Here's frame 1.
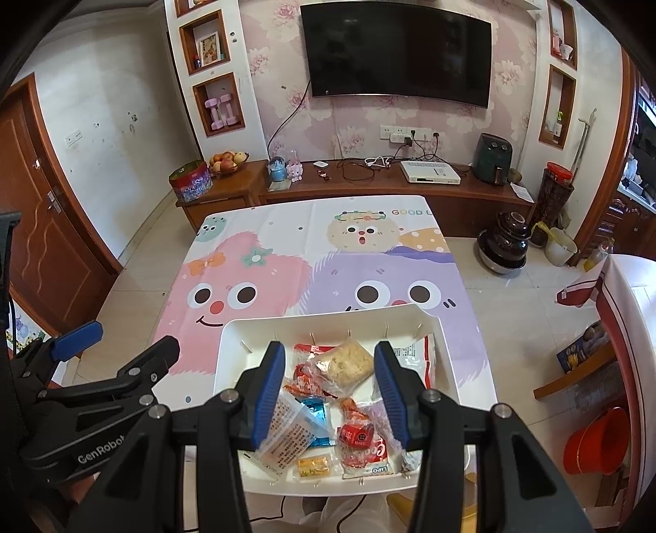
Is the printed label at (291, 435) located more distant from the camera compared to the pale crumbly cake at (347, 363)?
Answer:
no
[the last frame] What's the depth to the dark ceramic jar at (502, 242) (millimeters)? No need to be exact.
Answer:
1167
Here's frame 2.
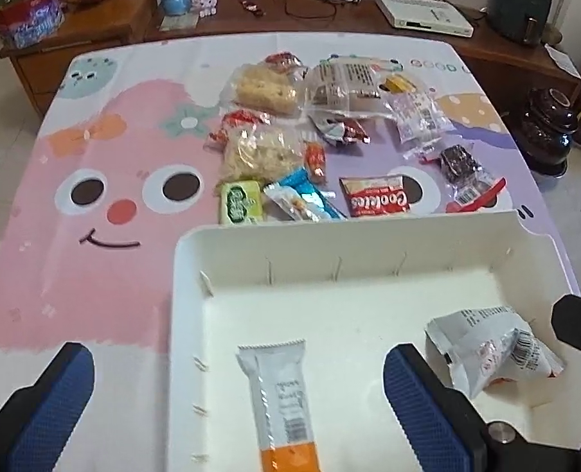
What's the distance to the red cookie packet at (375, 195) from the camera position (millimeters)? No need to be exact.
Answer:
403
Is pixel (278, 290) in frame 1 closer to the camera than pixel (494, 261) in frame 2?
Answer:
no
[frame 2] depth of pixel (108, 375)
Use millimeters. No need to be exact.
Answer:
303
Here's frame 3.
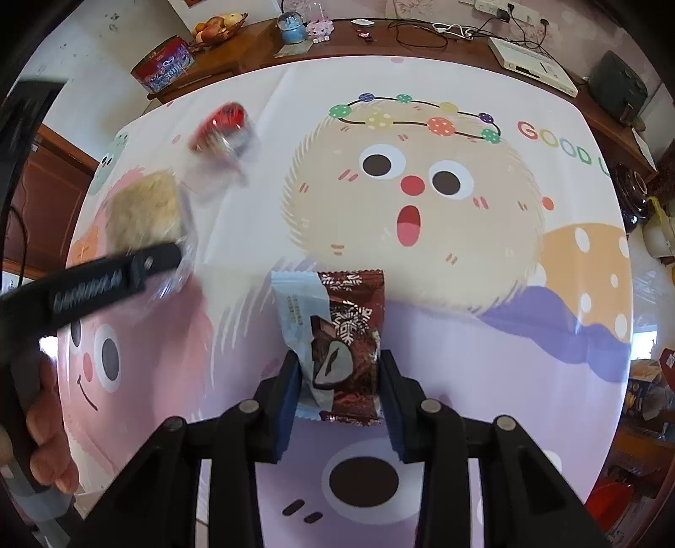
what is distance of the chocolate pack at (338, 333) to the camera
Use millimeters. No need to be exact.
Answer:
112
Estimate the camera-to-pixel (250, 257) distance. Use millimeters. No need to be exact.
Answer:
153
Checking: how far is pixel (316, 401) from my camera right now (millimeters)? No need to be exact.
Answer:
113
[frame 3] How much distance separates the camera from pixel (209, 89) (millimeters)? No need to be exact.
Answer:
208
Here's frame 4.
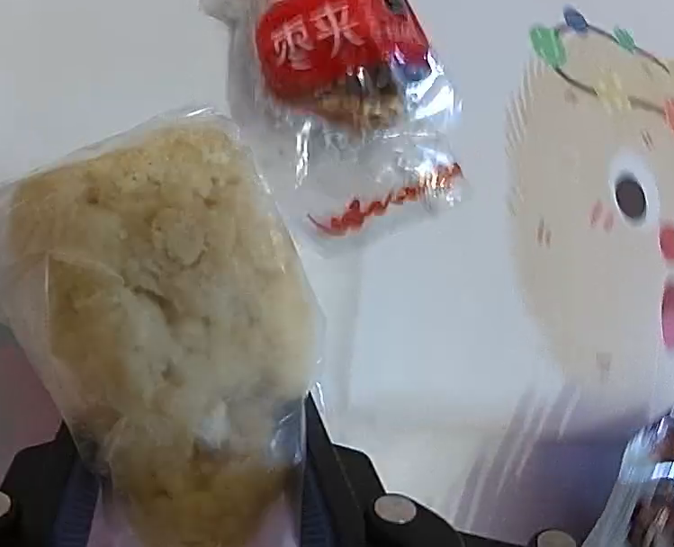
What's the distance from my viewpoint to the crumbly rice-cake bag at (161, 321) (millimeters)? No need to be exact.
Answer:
86
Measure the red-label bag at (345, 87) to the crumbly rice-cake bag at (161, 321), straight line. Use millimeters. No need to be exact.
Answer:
80
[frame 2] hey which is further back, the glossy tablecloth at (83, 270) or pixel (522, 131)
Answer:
pixel (522, 131)
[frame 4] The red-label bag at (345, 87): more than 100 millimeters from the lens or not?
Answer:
yes
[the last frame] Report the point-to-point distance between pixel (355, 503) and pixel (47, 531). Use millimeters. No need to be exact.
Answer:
47
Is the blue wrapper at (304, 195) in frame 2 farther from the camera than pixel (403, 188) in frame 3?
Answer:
yes
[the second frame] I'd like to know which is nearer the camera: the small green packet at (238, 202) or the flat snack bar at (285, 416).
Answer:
flat snack bar
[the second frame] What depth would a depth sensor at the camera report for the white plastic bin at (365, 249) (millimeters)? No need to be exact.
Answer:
326
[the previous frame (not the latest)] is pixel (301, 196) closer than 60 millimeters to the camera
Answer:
no
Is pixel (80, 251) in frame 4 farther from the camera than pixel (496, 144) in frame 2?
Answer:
no
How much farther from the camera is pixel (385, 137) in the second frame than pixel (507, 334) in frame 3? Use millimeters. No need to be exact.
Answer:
351
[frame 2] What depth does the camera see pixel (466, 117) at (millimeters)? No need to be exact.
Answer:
505
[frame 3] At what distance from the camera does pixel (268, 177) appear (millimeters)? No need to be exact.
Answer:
162
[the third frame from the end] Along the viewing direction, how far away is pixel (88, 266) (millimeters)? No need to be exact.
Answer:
358
